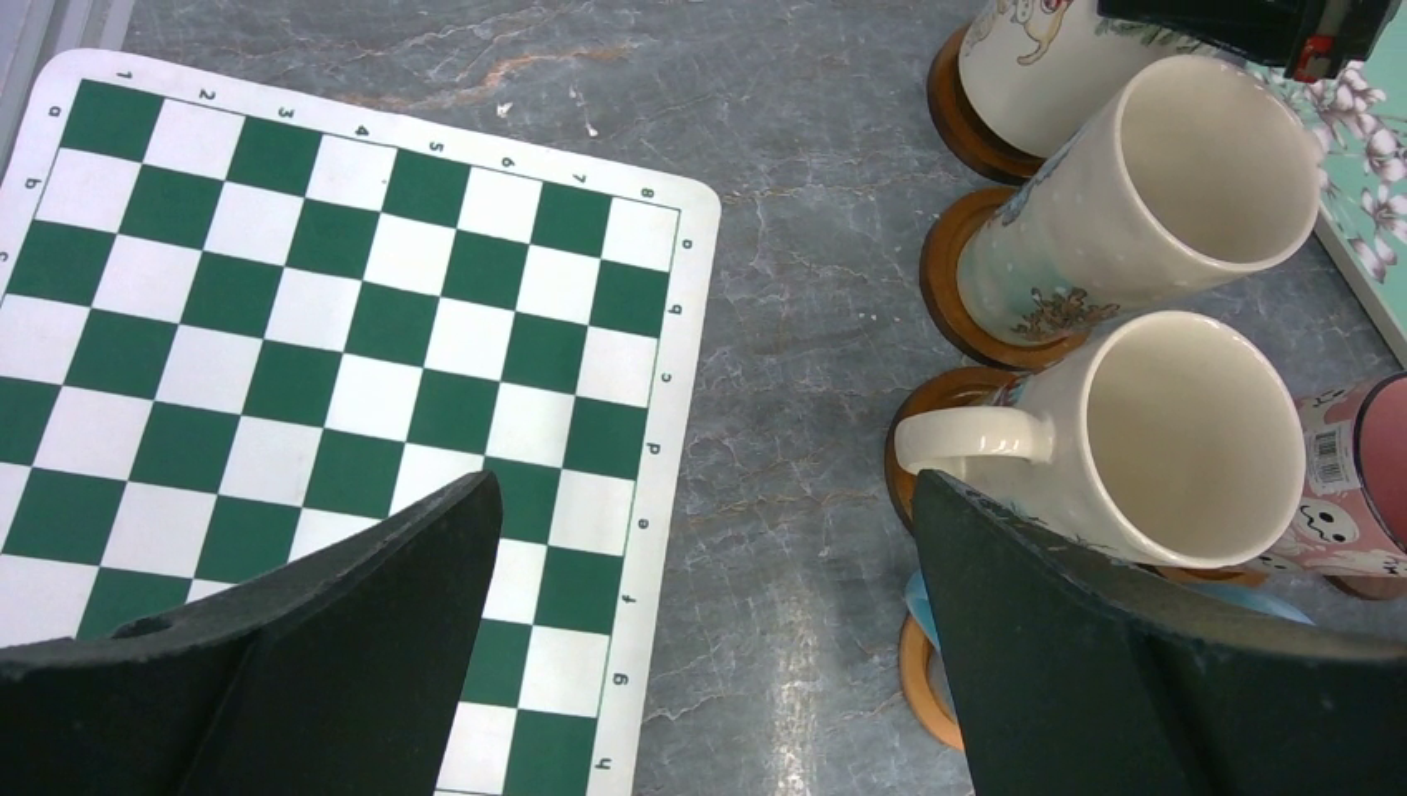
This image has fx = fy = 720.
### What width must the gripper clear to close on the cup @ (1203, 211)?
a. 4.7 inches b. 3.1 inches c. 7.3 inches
b

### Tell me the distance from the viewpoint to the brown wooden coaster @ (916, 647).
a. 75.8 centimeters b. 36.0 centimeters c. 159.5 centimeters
b

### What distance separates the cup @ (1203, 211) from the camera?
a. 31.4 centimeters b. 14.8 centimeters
a

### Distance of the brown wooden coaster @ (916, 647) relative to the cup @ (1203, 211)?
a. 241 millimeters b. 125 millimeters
a

